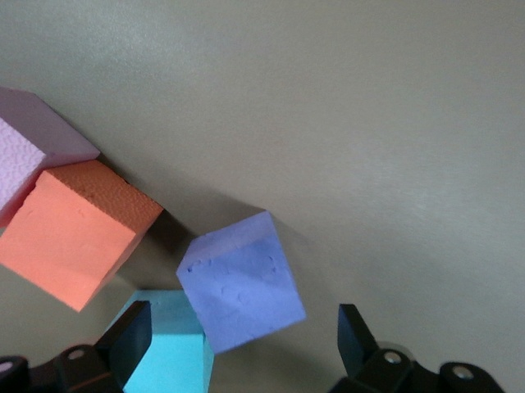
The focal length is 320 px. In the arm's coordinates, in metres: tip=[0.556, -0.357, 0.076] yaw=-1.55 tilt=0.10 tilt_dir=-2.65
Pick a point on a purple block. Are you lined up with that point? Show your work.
Purple block: at (242, 280)
Spot straight below the gripper: (245, 297)
Error right in the picture ≈ -0.002 m
Error up in the picture ≈ 0.011 m
Picture right, in the arm's axes = (cos(yaw), sin(yaw)) = (cos(-1.55), sin(-1.55)) = (0.021, -1.000)
Picture up, in the arm's axes = (-sin(yaw), cos(yaw)) = (1.000, 0.021)
Move = error right × picture right + error up × picture up = -0.002 × (0.021, -1.000) + 0.011 × (1.000, 0.021) = (0.011, 0.002) m
New position = tip + move = (0.556, -0.357) + (0.011, 0.002) = (0.567, -0.355) m
Distance to move = √(0.011² + 0.002²) = 0.011 m
Lined up (within 0.02 m)? 0.011 < 0.02, so yes
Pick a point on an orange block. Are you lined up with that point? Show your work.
Orange block: at (70, 241)
Spot straight below the gripper: (245, 297)
Error right in the picture ≈ -0.098 m
Error up in the picture ≈ 0.038 m
Picture right, in the arm's axes = (cos(yaw), sin(yaw)) = (cos(-1.55), sin(-1.55)) = (0.021, -1.000)
Picture up, in the arm's axes = (-sin(yaw), cos(yaw)) = (1.000, 0.021)
Move = error right × picture right + error up × picture up = -0.098 × (0.021, -1.000) + 0.038 × (1.000, 0.021) = (0.036, 0.099) m
New position = tip + move = (0.556, -0.357) + (0.036, 0.099) = (0.592, -0.258) m
Distance to move = √(0.036² + 0.099²) = 0.105 m
Lined up (within 0.02 m)? 0.105 ≥ 0.02, so no
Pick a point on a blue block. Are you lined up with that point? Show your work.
Blue block: at (163, 348)
Spot straight below the gripper: (245, 297)
Error right in the picture ≈ -0.052 m
Error up in the picture ≈ -0.033 m
Picture right, in the arm's axes = (cos(yaw), sin(yaw)) = (cos(-1.55), sin(-1.55)) = (0.021, -1.000)
Picture up, in the arm's axes = (-sin(yaw), cos(yaw)) = (1.000, 0.021)
Move = error right × picture right + error up × picture up = -0.052 × (0.021, -1.000) + (-0.033) × (1.000, 0.021) = (-0.034, 0.051) m
New position = tip + move = (0.556, -0.357) + (-0.034, 0.051) = (0.522, -0.306) m
Distance to move = √((-0.034)² + 0.051²) = 0.061 m
Lined up (within 0.02 m)? 0.061 ≥ 0.02, so no
